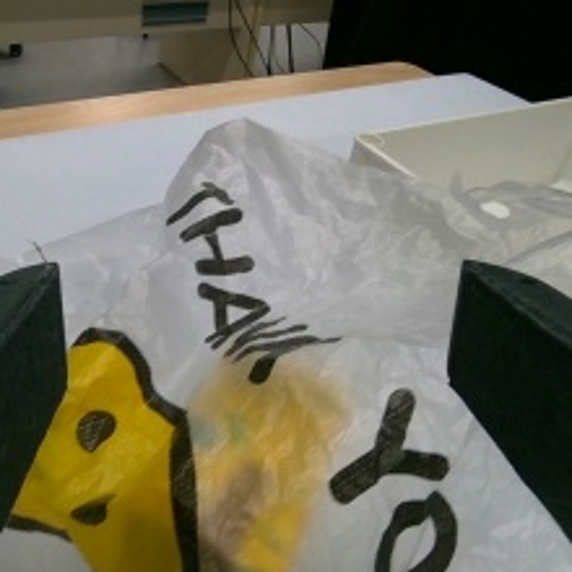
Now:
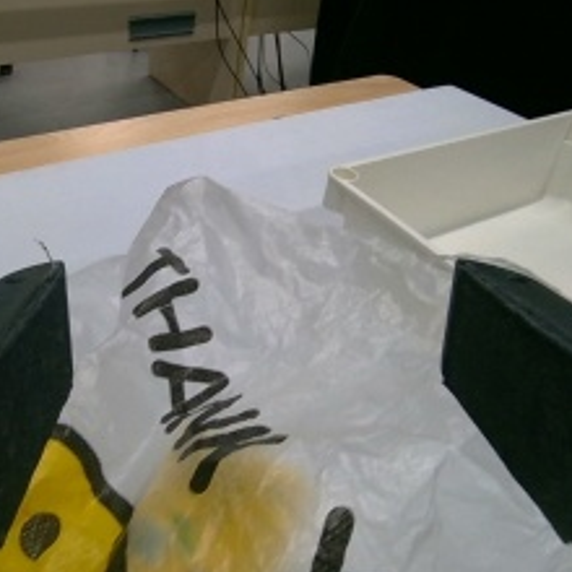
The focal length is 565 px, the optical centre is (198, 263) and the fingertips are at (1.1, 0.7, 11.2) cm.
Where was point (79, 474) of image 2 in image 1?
[131, 379]
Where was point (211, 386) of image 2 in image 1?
[253, 311]
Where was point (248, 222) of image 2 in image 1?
[288, 162]
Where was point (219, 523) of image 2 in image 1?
[281, 408]
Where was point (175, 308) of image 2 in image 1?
[219, 237]
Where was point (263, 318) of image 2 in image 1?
[303, 253]
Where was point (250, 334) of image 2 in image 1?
[291, 266]
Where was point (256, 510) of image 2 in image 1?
[317, 395]
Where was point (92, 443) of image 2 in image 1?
[143, 351]
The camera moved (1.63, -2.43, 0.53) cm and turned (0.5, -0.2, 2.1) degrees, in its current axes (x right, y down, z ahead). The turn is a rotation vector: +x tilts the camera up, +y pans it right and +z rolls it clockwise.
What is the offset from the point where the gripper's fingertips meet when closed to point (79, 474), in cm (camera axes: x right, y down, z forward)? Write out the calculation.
In image 1: (131, 379)
Lens distortion: small
With the camera's turn undone = (131, 379) rotated by (-0.5, 0.2, -2.1) degrees = (137, 386)
Shift in y = 386 - 474 = -88 px
Pixels from centre = 386 - 263 = 123 px
Depth = (focal length * move down - pixels from centre * move ahead) / shift = (565 * (-2.43) - 123 * 0.53) / (-88) = (-1372.95 - 65.19) / (-88) = -1438.14 / (-88) = 16.3 cm
Right of the camera = (x - centre x) * depth / focal length = (79 - 198) * 16.3 / 565 = -3.4 cm
Down from the camera = (y - centre y) * depth / focal length = (474 - 263) * 16.3 / 565 = 6.1 cm
From the fingertips = (right, down, depth) - fingertips = (-3.4, 6.1, 16.3) - (1.1, 0.7, 11.2) = (-4.5, 5.4, 5.1) cm
Between the fingers? no
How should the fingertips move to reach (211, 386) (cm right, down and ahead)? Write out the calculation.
In image 1: (253, 311)
Lens distortion: small
With the camera's turn undone = (253, 311) rotated by (-0.5, 0.2, -2.1) degrees = (257, 314)
Shift in y = 314 - 386 = -72 px
Pixels from centre = 314 - 263 = 51 px
Depth = (focal length * move down - pixels from centre * move ahead) / shift = (565 * (-2.43) - 51 * 0.53) / (-72) = (-1372.95 - 27.03) / (-72) = -1399.98 / (-72) = 19.4 cm
Right of the camera = (x - centre x) * depth / focal length = (211 - 198) * 19.4 / 565 = 0.4 cm
Down from the camera = (y - centre y) * depth / focal length = (386 - 263) * 19.4 / 565 = 4.2 cm
From the fingertips = (right, down, depth) - fingertips = (0.4, 4.2, 19.4) - (1.1, 0.7, 11.2) = (-0.7, 3.5, 8.2) cm
Between the fingers? no
